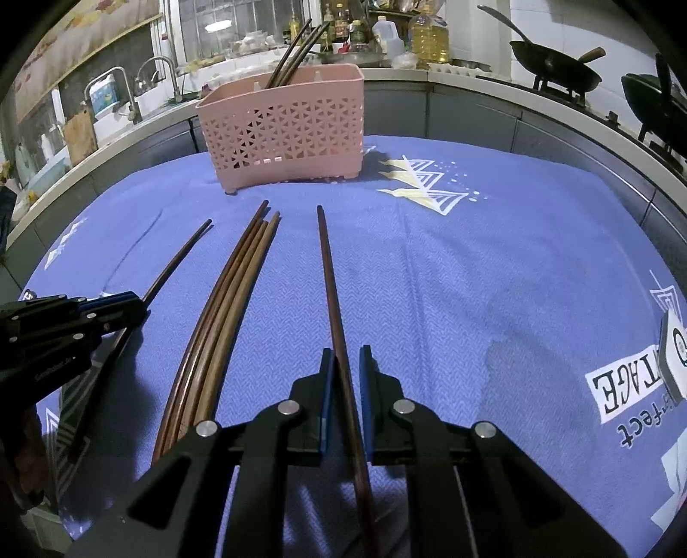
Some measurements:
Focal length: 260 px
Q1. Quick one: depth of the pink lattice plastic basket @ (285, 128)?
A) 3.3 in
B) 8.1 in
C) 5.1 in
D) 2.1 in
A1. B

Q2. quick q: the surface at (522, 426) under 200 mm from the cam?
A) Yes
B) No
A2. A

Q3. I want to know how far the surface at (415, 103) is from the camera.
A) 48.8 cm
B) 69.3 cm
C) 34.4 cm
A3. B

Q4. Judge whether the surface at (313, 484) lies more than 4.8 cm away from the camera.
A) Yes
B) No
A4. A

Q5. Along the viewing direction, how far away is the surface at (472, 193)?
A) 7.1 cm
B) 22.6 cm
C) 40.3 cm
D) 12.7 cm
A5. B

